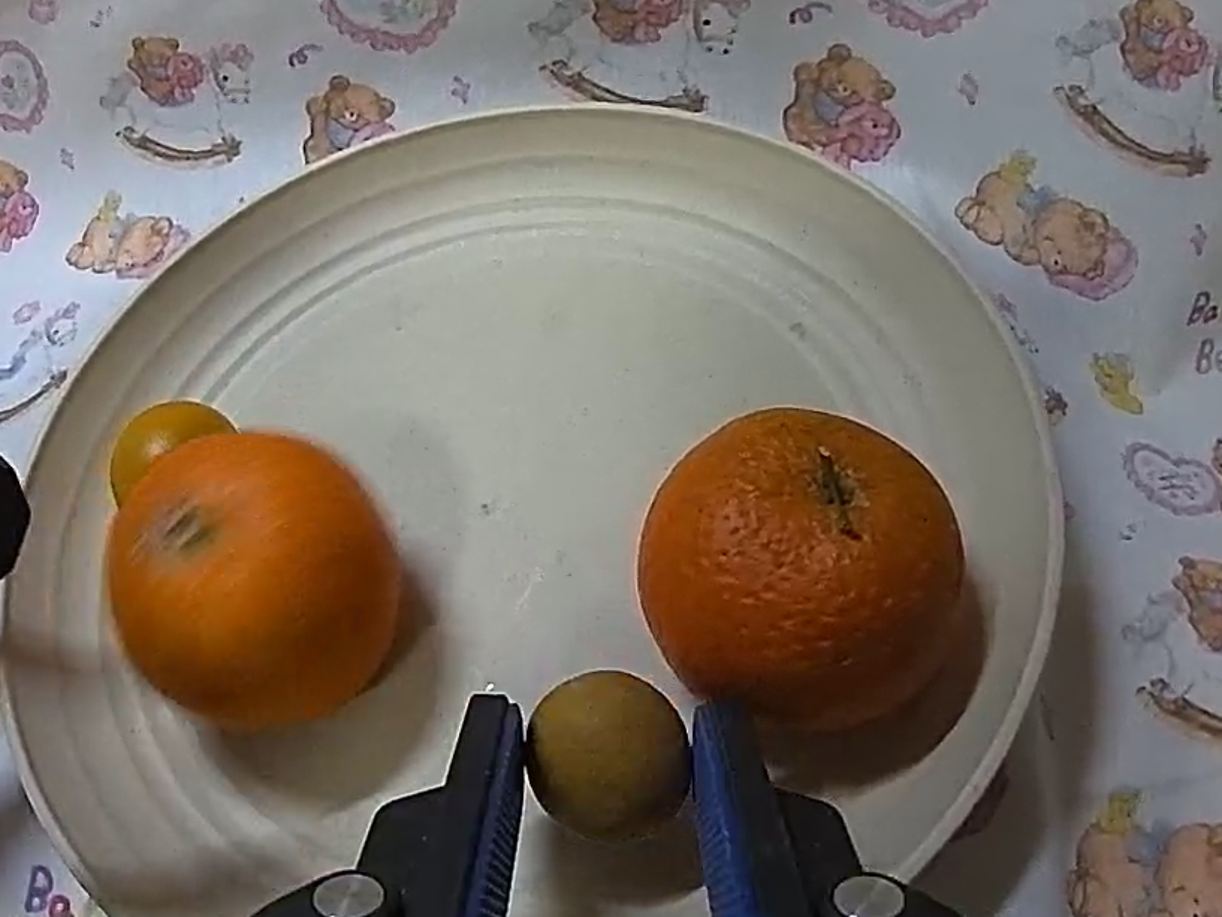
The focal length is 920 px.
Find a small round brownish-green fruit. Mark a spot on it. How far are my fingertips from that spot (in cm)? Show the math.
Where the fingertips would meet: at (615, 738), depth: about 12.9 cm
Small round brownish-green fruit: at (609, 757), depth: about 12.0 cm
Ahead = object depth - fingertip depth = 12.0 - 12.9 = -0.9 cm
Right of the fingertips: about -0.1 cm
Down from the fingertips: about 0.0 cm
Straight-line distance = sqrt(ahead^2 + right^2 + down^2) = sqrt((-0.9)^2 + (-0.1)^2 + 0.0^2) = 0.9 cm
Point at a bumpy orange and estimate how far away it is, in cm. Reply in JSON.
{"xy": [803, 563], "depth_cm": 11.9}
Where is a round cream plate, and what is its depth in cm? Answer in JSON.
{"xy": [549, 196], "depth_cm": 21.0}
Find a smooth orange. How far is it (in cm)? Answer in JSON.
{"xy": [253, 578], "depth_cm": 12.7}
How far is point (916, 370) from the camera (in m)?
0.170
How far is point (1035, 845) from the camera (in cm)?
13.1
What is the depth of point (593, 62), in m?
0.219
